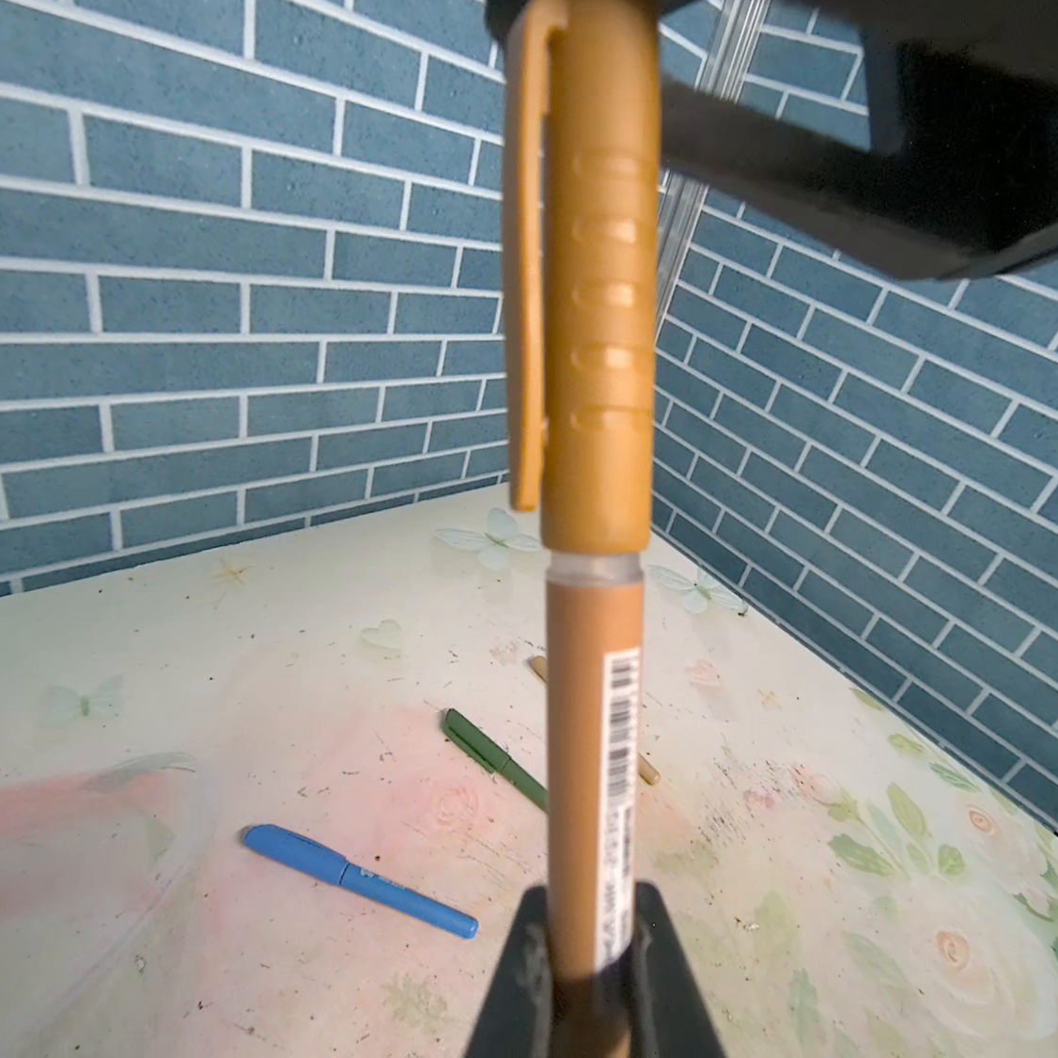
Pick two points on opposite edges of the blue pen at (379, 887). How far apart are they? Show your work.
Physical size ≈ 14.2 cm
Endpoints: (246, 830), (477, 929)
Size in the image = √((477 - 246)² + (929 - 830)²) = 251 px
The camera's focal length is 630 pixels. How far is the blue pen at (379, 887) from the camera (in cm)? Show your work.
Depth = focal length × physical size / size in the image = 630 × 14.2 / 251 = 35.6 cm
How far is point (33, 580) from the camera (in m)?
0.46
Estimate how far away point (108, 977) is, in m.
0.30
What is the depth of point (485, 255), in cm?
59.2
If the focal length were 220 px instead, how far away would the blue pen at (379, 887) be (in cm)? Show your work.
Depth = focal length × physical size / size in the image = 220 × 14.2 / 251 = 12.4 cm
